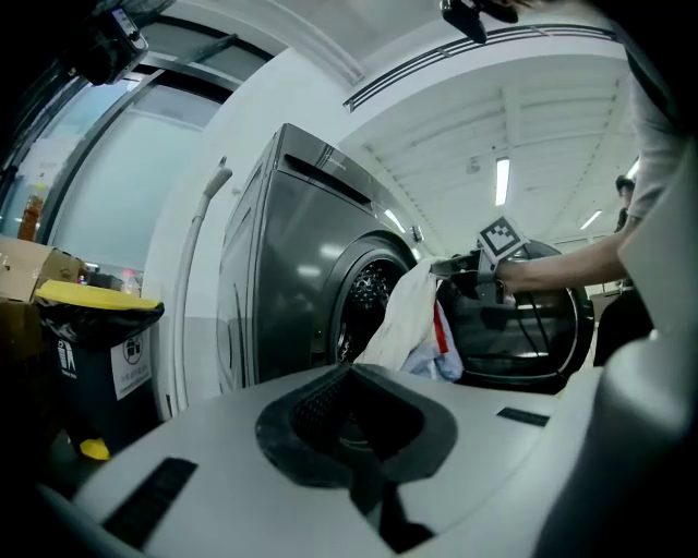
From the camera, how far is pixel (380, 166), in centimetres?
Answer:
roughly 219.9 centimetres
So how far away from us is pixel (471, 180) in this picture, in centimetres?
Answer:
roughly 224.4 centimetres
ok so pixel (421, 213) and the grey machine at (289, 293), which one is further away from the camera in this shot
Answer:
pixel (421, 213)
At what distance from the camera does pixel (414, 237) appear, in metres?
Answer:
roughly 0.509 metres
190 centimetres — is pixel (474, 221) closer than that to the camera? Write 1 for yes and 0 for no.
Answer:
0
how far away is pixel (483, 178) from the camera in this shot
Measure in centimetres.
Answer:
roughly 212.1 centimetres
